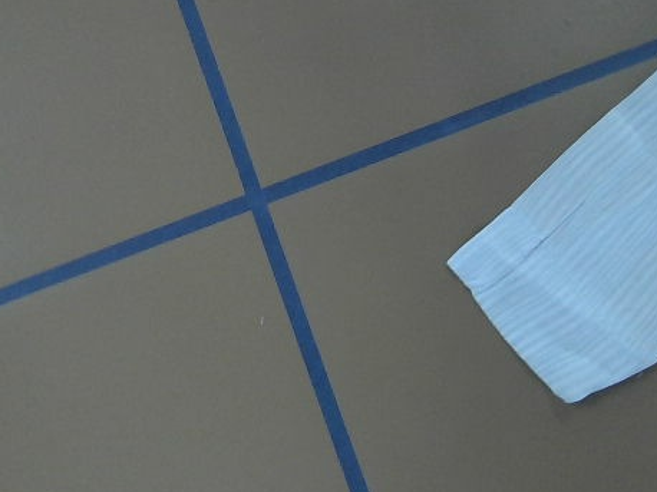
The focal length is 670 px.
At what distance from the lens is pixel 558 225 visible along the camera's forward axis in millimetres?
385

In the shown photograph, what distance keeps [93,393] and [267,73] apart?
218mm

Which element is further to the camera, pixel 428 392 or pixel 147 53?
pixel 147 53

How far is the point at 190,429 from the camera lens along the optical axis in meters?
0.383

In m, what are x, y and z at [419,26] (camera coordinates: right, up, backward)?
(0.055, 0.132, -0.406)

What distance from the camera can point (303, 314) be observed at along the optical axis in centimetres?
38.6

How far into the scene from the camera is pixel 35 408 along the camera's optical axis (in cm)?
38.7

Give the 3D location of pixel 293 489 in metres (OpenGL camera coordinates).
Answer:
(-0.020, -0.138, -0.376)

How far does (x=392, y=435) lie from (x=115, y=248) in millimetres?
195

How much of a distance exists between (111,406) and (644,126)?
34.9cm

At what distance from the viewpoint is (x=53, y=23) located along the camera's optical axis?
1.364ft

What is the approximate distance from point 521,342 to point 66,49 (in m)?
0.326

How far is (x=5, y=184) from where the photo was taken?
15.88 inches

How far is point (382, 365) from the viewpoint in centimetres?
38.2

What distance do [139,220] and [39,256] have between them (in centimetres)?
6.5

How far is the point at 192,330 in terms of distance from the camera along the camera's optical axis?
0.389m

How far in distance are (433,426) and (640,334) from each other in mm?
124

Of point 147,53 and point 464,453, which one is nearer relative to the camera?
point 464,453

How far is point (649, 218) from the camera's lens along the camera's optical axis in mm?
383

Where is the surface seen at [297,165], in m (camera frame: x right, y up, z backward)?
(-0.018, 0.048, -0.398)
